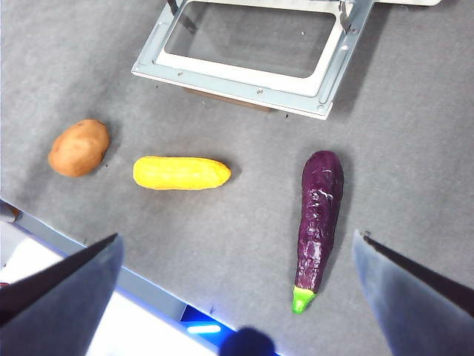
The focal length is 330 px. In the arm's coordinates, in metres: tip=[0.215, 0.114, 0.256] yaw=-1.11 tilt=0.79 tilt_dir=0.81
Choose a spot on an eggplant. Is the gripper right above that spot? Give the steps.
Eggplant: pixel (318, 223)
Spot straight below the gripper: (317, 280)
Offset right in the picture ≈ 0.011 m
Offset up in the picture ≈ 0.051 m
Picture right, in the arm's axes = (cos(yaw), sin(yaw)) = (cos(-1.11), sin(-1.11)) = (0.445, -0.896)
Picture up, in the arm's axes = (-sin(yaw), cos(yaw)) = (0.896, 0.445)
Move = offset right · picture right + offset up · picture up = 0.011 · (0.445, -0.896) + 0.051 · (0.896, 0.445) = (0.051, 0.013) m
Goal = tip + move = (0.215, 0.114) + (0.051, 0.013) = (0.266, 0.127) m
Distance to move = √(0.051² + 0.013²) = 0.053 m
Lined up (within 0.02 m)? 0.053 ≥ 0.02, so no
